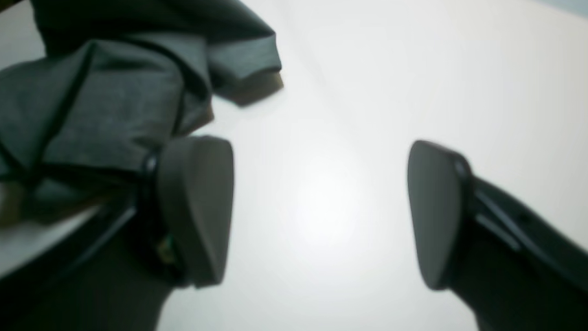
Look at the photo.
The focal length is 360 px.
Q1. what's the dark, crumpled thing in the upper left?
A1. a piece of dark grey fabric

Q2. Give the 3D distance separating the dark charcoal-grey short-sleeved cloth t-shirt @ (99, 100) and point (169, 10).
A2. Around 9.7 cm, point to point.

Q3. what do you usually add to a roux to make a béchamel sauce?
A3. milk

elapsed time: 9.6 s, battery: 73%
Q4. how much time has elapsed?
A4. 9.6 seconds

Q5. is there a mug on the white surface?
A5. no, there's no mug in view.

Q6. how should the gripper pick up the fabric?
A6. pinch a raised fold gently and lift it slowly so it doesn't snag.

